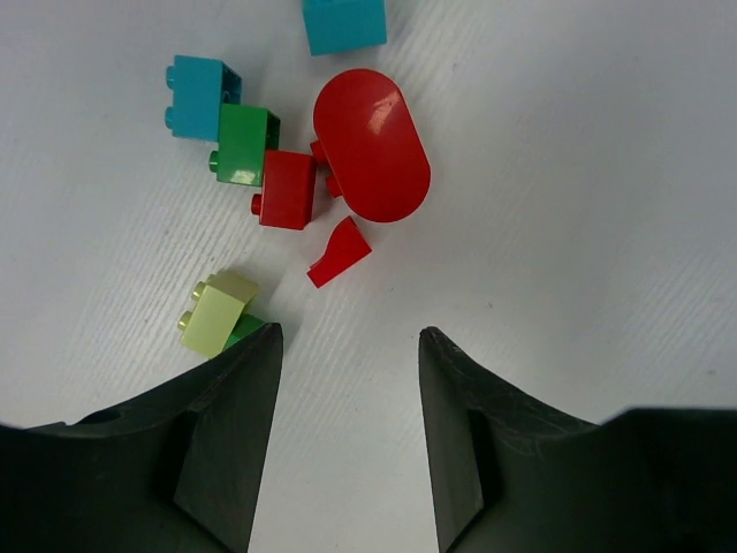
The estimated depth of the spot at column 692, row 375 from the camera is 9.6 in.
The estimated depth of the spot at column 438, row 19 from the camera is 7.9 in.
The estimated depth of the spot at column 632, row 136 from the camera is 8.4 in.
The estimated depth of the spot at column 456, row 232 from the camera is 8.8 in.
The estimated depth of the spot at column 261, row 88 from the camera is 8.1 in.
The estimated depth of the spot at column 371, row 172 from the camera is 7.3 in.
